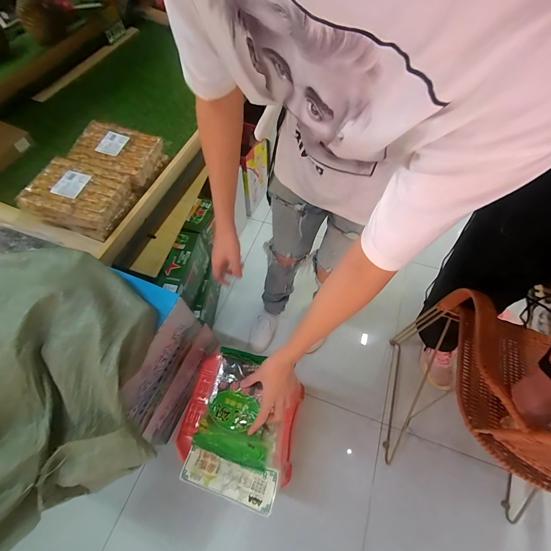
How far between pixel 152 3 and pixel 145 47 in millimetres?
205

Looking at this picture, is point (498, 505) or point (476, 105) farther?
point (498, 505)

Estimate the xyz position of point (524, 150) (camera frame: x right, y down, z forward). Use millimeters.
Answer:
(171, -86, 192)

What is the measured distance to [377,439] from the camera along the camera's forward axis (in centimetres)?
106.0

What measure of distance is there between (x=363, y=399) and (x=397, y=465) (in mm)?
235

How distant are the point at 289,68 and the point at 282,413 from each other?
577 millimetres

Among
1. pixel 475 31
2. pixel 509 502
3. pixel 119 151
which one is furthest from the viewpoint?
pixel 509 502

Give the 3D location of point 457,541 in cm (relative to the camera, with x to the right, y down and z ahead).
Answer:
(59.3, 86.6, 91.1)

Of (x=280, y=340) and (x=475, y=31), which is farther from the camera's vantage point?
(x=280, y=340)

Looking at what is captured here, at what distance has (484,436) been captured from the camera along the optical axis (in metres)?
0.673

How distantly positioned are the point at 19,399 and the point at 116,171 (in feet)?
1.808

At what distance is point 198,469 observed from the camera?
61.4cm

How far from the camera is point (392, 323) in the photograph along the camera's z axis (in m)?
1.212

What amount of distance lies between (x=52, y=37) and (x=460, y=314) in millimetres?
1810

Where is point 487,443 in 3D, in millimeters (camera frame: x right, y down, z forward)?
(506, 401, 669)

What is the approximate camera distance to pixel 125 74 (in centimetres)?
115.5

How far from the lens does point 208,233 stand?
1.108 metres

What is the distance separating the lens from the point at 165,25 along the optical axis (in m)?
1.234

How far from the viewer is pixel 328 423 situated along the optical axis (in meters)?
1.089

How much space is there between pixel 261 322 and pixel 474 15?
112.3 cm

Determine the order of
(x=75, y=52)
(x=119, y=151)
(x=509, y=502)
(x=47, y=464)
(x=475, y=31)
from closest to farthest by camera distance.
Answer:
1. (x=475, y=31)
2. (x=47, y=464)
3. (x=119, y=151)
4. (x=509, y=502)
5. (x=75, y=52)

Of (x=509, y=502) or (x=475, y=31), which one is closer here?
(x=475, y=31)

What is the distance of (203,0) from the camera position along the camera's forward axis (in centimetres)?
27.8
